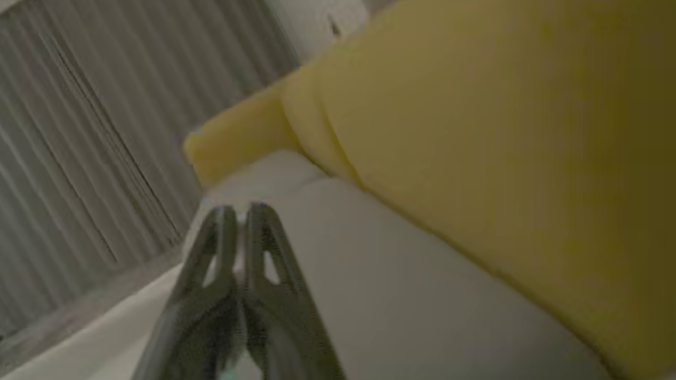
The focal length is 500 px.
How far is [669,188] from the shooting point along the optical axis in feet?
1.45

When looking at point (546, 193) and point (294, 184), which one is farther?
point (294, 184)

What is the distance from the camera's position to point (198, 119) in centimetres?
342.5

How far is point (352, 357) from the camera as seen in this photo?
0.57 m

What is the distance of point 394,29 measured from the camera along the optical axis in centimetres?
78.0

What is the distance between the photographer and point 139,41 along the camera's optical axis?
3.29m

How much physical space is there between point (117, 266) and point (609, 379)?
3499 mm

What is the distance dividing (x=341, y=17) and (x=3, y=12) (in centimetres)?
258.5

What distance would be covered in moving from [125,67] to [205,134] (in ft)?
3.82

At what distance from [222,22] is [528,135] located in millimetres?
3250

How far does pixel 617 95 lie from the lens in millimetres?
431

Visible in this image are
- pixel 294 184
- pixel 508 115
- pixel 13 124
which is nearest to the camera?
pixel 508 115

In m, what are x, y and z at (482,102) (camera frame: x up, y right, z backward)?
(0.086, 0.139, -0.531)

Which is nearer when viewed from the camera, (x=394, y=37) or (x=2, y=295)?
(x=394, y=37)

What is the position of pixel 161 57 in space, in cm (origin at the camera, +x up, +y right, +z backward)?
(92.3, -121.4, -333.5)

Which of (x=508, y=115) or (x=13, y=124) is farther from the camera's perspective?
(x=13, y=124)

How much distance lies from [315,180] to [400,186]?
575 millimetres

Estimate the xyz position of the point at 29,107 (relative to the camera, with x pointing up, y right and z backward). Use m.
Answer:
(0.583, -2.168, -3.215)

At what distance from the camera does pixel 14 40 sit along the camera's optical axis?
313.3 cm

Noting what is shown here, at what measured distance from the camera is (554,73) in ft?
1.45

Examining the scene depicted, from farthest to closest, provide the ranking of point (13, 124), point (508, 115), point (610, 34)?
point (13, 124) → point (508, 115) → point (610, 34)

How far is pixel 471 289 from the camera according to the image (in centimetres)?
62.6

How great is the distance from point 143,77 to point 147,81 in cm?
4.0
